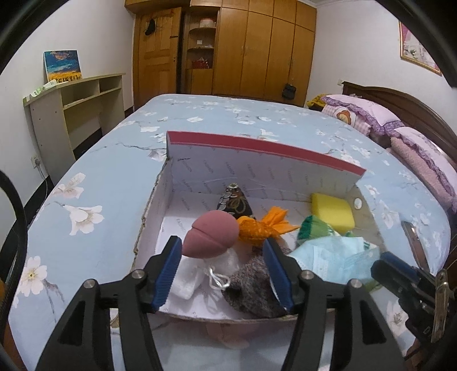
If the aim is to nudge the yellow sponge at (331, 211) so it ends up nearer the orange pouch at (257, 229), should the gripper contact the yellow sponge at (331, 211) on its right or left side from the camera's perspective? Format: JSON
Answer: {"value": "right"}
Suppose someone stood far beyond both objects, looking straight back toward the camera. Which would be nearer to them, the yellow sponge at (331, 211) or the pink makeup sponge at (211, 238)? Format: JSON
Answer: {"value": "the yellow sponge"}
